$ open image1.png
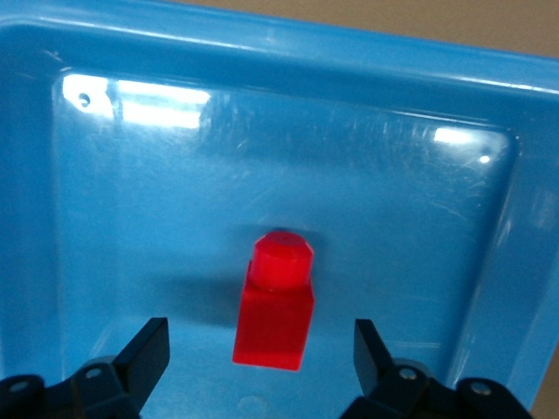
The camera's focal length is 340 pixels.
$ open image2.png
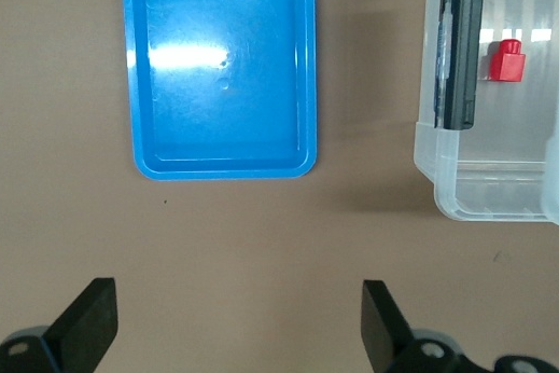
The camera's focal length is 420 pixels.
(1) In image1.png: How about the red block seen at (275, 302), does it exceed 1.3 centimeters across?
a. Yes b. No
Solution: a. Yes
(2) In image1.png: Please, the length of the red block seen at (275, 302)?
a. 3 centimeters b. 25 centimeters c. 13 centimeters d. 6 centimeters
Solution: d. 6 centimeters
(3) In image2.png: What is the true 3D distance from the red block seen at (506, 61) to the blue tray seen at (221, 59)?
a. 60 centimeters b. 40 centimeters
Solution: b. 40 centimeters
